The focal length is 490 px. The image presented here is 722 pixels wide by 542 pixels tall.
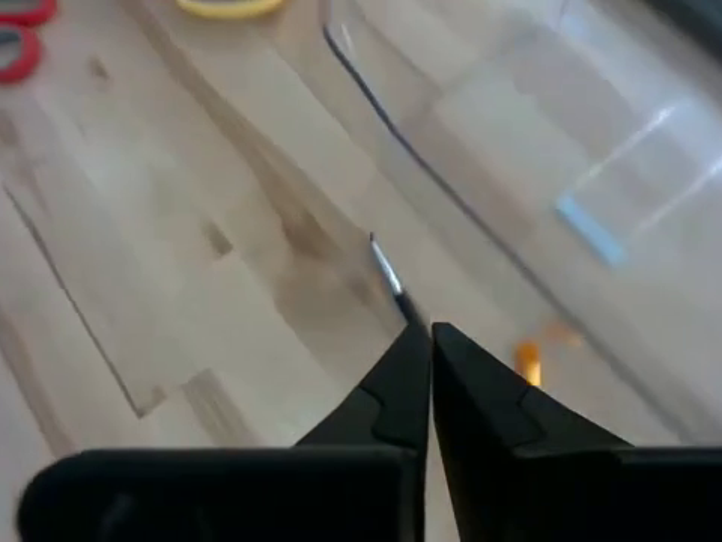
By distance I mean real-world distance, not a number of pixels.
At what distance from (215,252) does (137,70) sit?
0.134m

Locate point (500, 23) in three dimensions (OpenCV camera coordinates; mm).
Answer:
(82, -146, 281)

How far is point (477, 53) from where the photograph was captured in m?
0.278

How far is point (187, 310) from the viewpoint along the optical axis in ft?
0.867

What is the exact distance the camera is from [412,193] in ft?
0.860

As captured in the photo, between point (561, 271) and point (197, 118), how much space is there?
224 mm

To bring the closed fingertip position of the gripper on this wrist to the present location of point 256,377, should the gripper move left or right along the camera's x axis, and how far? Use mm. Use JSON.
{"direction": "left", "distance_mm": 70}

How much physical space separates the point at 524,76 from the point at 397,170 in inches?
3.58

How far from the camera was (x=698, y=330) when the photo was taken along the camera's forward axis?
22.3cm

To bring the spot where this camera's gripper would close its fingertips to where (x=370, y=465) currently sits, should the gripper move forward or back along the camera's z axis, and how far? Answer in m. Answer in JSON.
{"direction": "back", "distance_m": 0.074}

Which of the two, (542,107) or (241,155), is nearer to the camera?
(542,107)

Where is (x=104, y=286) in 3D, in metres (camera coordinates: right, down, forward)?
(-0.139, 0.009, 0.274)

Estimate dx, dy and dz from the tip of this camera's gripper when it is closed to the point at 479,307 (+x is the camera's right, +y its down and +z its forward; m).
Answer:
(0.042, 0.000, 0.133)

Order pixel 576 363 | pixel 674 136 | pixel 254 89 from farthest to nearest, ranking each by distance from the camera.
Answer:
1. pixel 254 89
2. pixel 674 136
3. pixel 576 363

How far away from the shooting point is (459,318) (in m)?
0.242

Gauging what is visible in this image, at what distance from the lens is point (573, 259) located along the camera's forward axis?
240 mm

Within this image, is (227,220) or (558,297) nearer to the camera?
(558,297)

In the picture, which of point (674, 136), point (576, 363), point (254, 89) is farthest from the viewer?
point (254, 89)

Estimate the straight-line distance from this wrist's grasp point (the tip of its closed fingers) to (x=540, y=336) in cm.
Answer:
14.5

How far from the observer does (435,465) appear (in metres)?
0.227

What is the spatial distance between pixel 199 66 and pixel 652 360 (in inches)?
11.84

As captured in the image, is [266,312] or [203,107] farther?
[203,107]

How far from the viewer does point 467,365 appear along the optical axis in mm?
82

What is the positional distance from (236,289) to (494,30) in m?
0.209

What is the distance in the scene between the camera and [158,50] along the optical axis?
310mm

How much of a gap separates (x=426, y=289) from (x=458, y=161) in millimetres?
73

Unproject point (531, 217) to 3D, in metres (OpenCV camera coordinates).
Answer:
(0.089, -0.028, 0.249)
